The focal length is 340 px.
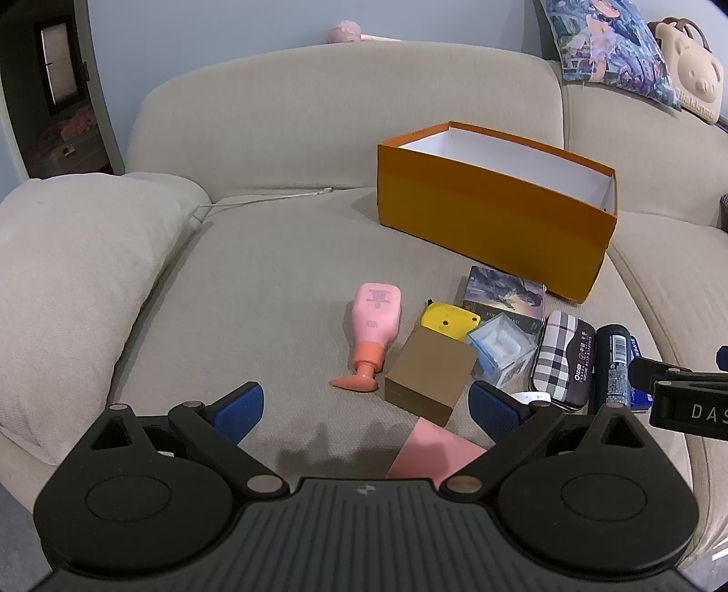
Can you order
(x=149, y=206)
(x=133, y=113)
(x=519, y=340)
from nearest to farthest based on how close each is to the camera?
(x=519, y=340) < (x=149, y=206) < (x=133, y=113)

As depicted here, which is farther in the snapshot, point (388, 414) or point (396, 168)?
point (396, 168)

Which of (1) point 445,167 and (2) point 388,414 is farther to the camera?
(1) point 445,167

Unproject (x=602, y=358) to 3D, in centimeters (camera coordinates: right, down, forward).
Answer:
(22.2, 5.5, 25.8)

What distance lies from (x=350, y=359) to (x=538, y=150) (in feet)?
1.380

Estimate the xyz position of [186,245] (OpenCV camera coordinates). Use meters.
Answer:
(-0.297, -0.089, 0.489)

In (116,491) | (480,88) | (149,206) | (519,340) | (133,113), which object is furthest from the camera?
(133,113)

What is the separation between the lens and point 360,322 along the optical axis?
296 millimetres

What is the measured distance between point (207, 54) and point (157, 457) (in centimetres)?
97.3

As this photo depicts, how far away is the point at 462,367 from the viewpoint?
0.816 ft

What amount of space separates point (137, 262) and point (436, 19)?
795mm

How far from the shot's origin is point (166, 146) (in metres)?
0.606

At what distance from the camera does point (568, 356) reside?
0.269 metres

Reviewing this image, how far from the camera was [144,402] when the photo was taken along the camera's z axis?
283mm

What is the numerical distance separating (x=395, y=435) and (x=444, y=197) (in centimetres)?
26.5

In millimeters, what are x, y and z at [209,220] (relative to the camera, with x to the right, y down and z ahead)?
(-285, -143, 543)

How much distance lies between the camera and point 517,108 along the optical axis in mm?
514

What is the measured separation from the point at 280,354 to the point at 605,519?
31.1 centimetres

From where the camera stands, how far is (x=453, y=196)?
1.192ft

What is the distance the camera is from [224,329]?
1.147 feet

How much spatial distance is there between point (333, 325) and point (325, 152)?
1.296 feet

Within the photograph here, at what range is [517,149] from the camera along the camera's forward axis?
45.7 cm
